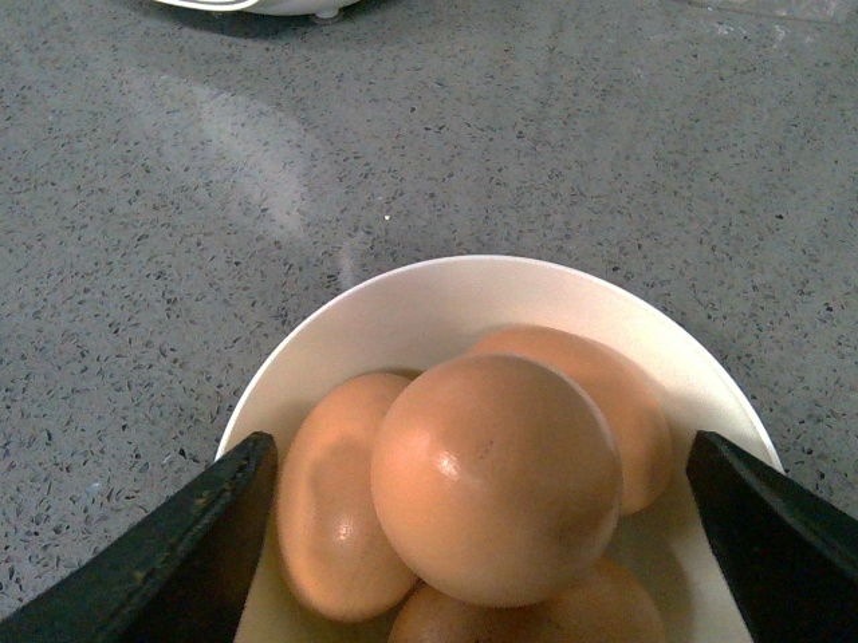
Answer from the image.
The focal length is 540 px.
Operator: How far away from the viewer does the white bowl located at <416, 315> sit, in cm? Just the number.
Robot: 13.6
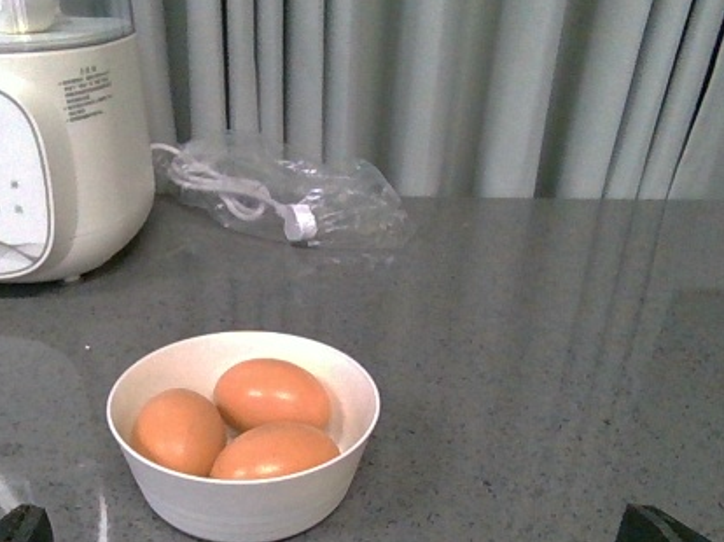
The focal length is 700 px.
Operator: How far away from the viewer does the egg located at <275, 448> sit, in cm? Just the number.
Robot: 28.0
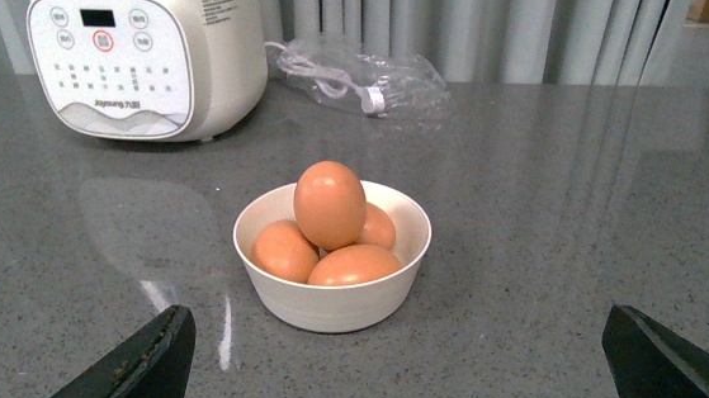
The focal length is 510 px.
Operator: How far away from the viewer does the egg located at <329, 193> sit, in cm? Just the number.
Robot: 28.2
